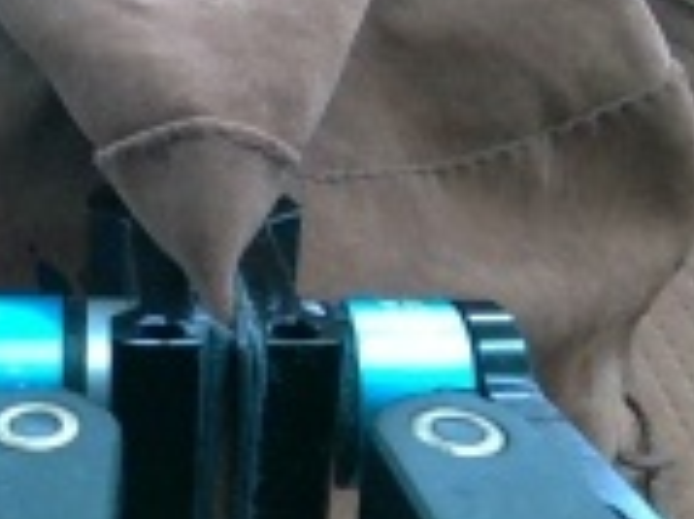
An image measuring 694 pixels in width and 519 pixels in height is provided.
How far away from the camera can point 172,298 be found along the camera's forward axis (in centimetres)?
9.2

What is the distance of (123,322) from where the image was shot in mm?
86

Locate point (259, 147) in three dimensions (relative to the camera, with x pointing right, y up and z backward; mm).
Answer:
(-8, 10, -93)

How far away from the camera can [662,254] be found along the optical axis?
16.8 cm

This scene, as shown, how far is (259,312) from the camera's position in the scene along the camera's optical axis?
90 mm

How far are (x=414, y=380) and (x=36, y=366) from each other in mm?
30

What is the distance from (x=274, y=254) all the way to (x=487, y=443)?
0.027 m

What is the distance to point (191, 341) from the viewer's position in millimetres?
84

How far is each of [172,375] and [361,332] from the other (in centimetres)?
1.6

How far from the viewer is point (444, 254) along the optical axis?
0.156m

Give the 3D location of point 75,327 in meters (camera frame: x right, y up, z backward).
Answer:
(-0.023, -0.006, -0.086)

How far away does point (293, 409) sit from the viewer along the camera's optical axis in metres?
0.087

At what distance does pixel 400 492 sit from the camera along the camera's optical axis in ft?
0.242

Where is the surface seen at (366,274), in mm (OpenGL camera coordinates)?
(2, -2, -149)

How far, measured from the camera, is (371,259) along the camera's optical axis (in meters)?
0.150
